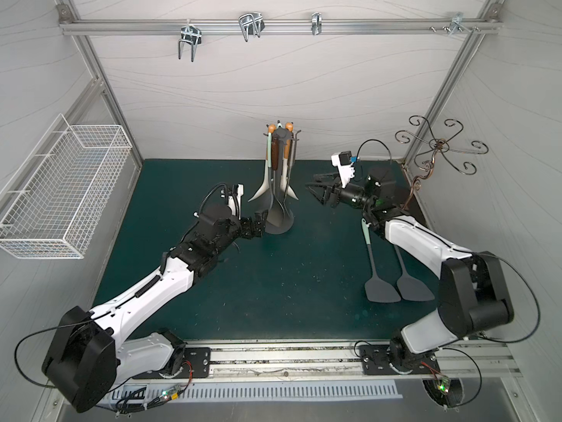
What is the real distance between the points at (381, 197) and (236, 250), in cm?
38.3
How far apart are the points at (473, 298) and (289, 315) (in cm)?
50.2
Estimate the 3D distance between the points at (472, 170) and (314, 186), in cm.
43.3
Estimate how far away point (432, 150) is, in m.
0.84
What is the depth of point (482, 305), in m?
0.46
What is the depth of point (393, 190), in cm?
66.5
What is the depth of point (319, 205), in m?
0.77
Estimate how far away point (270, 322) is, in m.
0.82
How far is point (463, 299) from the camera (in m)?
0.45
